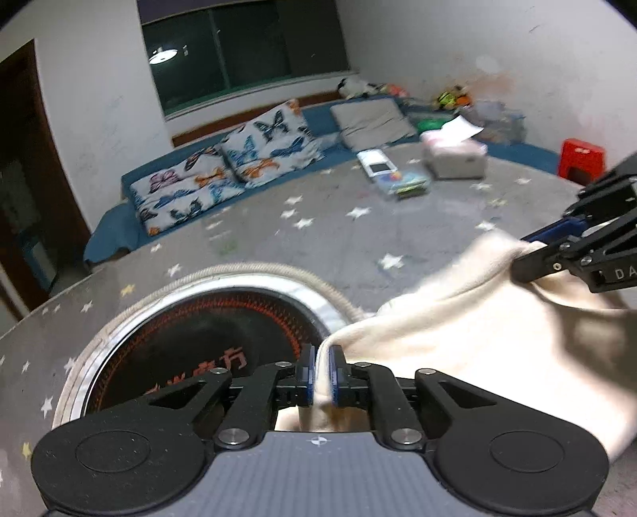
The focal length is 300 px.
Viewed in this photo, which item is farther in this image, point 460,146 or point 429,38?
point 429,38

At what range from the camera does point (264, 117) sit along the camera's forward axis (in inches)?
67.14

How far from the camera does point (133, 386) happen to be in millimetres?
203

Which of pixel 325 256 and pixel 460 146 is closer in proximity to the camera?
pixel 325 256

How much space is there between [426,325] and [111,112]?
6.948 feet

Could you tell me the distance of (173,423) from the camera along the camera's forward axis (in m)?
0.060

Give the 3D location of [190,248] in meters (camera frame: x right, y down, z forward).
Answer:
(-0.180, -0.043, 0.383)

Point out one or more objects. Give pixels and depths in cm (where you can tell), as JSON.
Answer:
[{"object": "doorway", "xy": [32, 191]}, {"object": "grey star-patterned table", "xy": [318, 238], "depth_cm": 32.8}, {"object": "round black heater plate", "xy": [223, 337], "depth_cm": 23.6}, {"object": "colourful packet", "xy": [406, 185], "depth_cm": 37.2}, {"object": "tissue box", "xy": [458, 158], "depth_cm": 38.2}, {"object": "cream-white garment", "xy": [478, 337], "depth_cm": 16.2}]

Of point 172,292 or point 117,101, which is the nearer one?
point 172,292

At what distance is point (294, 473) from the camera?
1.98 inches

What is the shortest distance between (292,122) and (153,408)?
2.039 meters

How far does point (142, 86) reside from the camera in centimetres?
135.1

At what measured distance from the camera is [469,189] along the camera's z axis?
0.367 m

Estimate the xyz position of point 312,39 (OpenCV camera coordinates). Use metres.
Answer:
(-0.085, -2.484, 2.308)

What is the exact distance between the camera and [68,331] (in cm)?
28.4

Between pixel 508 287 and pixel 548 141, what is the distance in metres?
2.097

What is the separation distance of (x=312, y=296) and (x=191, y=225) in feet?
1.009

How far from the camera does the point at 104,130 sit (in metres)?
1.343
